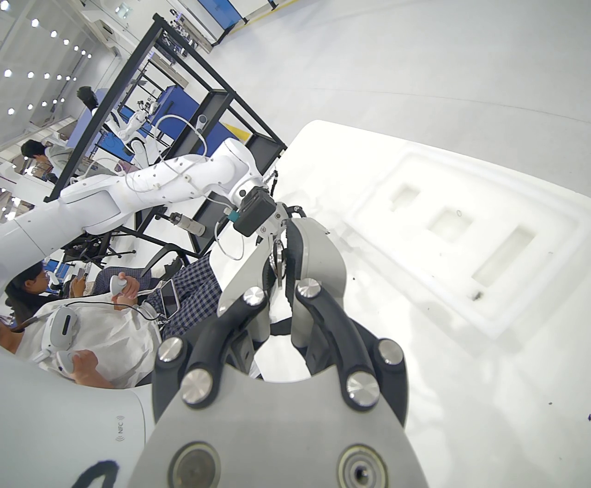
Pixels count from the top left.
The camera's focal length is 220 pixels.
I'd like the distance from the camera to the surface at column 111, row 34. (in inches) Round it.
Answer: About 161 inches.
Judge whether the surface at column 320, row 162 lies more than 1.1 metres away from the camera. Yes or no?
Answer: No.
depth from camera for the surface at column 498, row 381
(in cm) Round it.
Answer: It's about 26 centimetres away.
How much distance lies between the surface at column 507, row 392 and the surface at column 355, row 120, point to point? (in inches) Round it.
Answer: Close to 60 inches.
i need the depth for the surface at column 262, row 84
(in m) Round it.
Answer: Estimated at 2.60 metres.
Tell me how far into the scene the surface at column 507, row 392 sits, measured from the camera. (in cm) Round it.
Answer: 25 centimetres, roughly.
